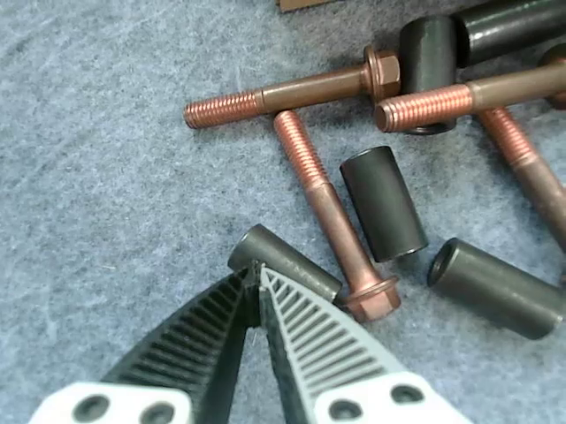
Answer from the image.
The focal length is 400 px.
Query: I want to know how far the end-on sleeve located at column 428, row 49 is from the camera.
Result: 126 mm.
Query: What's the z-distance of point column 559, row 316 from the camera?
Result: 114 mm.
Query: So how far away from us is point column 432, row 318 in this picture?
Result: 131 mm.
